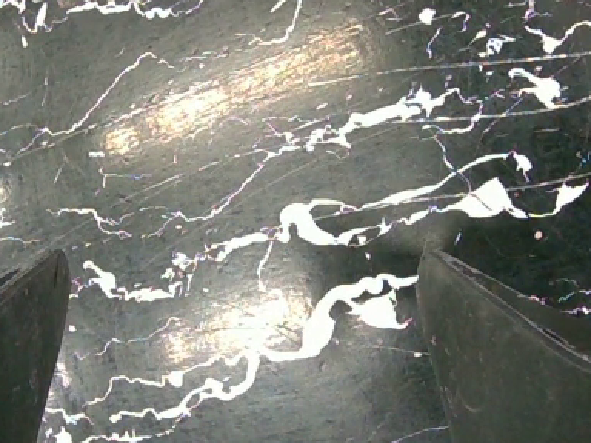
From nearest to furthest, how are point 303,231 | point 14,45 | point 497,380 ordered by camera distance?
point 497,380, point 303,231, point 14,45

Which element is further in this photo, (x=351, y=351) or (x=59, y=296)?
(x=351, y=351)

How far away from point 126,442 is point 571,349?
24.2 centimetres

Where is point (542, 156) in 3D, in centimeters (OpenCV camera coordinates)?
(9.5, -2.6, 24.0)

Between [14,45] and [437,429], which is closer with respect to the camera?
[437,429]

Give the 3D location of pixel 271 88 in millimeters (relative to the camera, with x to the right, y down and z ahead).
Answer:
(-11, -60, 268)

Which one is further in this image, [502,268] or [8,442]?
[502,268]

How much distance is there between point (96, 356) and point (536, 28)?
9.55 inches

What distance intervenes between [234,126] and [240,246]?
55 millimetres

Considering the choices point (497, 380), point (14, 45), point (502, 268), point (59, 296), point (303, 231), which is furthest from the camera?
point (14, 45)

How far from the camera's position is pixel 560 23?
0.239 metres

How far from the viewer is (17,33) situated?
0.999ft

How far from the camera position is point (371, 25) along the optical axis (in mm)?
258

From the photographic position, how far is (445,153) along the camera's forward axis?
249mm

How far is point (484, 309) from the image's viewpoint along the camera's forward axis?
4.38 inches

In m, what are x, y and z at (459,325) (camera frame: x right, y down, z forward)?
(0.033, 0.021, 0.125)

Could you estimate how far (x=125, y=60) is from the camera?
0.942 feet

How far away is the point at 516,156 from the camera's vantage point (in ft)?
0.795

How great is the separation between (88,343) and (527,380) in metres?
0.239

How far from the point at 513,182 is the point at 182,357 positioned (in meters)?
0.161

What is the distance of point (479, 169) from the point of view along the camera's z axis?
0.246 meters

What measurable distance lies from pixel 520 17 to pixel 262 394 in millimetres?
190

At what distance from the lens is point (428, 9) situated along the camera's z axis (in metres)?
0.252
